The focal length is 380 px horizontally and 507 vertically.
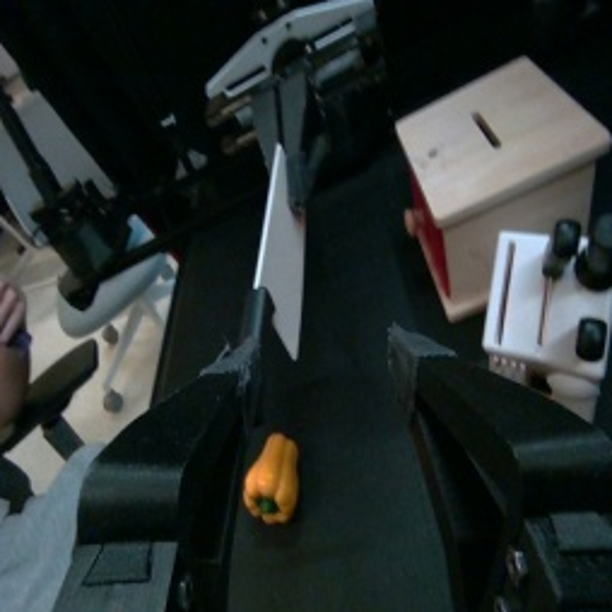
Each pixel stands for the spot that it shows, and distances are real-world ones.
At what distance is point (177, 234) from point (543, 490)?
0.735 metres

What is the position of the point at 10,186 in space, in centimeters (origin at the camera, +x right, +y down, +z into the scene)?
(-102.5, -31.1, 130.6)

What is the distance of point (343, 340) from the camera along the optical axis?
0.477 m

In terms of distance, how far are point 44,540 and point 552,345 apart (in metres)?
0.673

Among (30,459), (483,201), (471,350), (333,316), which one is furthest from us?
(30,459)

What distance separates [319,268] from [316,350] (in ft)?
0.394

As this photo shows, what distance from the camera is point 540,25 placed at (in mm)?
570

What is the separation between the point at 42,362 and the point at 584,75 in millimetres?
2556

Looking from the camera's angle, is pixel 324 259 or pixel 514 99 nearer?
pixel 514 99

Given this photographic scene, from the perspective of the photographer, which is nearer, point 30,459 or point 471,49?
point 471,49

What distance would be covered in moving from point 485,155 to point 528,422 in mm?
308

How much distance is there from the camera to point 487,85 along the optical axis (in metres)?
0.393

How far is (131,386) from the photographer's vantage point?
1776mm

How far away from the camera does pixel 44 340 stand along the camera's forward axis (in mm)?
2274

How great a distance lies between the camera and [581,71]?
1.770ft

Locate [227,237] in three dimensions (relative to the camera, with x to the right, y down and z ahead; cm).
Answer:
(-14.9, -9.8, 72.4)

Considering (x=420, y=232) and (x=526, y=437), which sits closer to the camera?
(x=526, y=437)

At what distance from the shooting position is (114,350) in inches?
77.00

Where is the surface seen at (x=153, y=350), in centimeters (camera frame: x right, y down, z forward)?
(-75.2, 16.4, 185.9)

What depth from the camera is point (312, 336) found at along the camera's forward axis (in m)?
0.501

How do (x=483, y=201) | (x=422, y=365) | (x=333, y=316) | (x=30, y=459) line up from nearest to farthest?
(x=422, y=365) → (x=483, y=201) → (x=333, y=316) → (x=30, y=459)

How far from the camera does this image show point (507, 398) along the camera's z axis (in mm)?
88

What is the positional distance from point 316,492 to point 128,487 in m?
0.334
